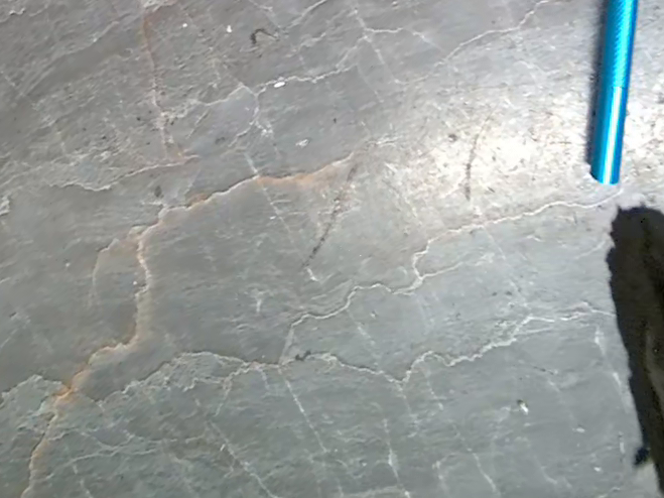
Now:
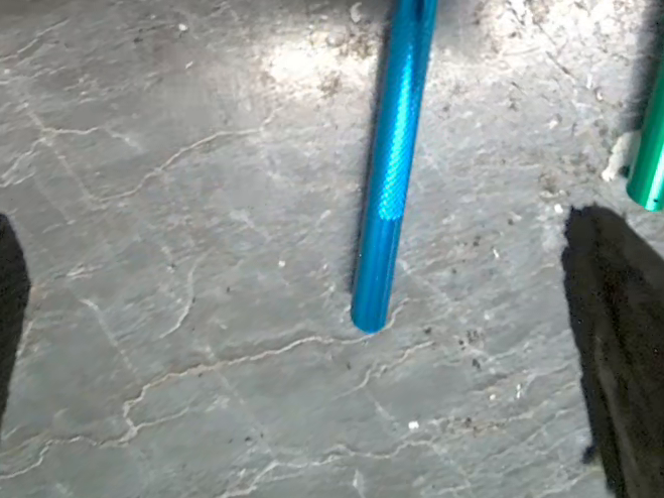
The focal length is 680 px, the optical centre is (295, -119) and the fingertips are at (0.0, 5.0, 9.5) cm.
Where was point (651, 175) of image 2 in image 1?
out of view
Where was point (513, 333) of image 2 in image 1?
out of view
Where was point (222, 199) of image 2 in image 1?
[489, 83]
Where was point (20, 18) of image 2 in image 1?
out of view
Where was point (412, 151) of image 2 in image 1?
[633, 39]
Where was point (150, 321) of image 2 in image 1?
[435, 183]
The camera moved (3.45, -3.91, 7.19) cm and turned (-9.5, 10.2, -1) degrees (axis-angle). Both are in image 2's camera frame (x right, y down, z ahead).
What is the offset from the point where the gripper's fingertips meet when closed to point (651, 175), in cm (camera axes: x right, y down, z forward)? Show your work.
In image 1: out of view, so can't triangulate
Depth by eye ~ 12.7 cm
Right of the camera ~ 6.7 cm
Down from the camera ~ 5.2 cm
Offset = (right, down, depth) - fingertips = (6.7, 5.2, 12.7) - (0.0, 5.0, 9.5) = (6.7, 0.2, 3.2) cm
Between the fingers? no
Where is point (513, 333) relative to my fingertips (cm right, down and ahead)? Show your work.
In image 1: out of view, so can't triangulate
Depth by eye ~ 14.6 cm
Right of the camera ~ 4.7 cm
Down from the camera ~ 9.1 cm
Offset = (right, down, depth) - fingertips = (4.7, 9.1, 14.6) - (0.0, 5.0, 9.5) = (4.7, 4.1, 5.1) cm
Between the fingers? no
